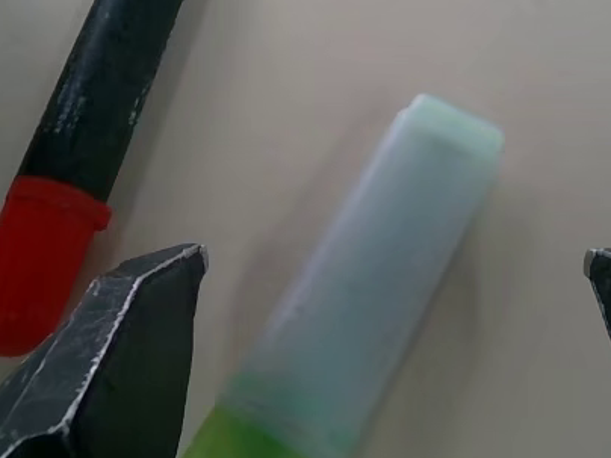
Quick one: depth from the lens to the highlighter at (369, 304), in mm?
119
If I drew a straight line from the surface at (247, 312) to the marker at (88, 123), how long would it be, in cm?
5.3
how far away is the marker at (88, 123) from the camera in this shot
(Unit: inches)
5.1
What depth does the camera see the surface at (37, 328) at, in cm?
12.3
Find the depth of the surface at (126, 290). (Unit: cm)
7.5
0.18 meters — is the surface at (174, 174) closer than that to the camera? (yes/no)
yes
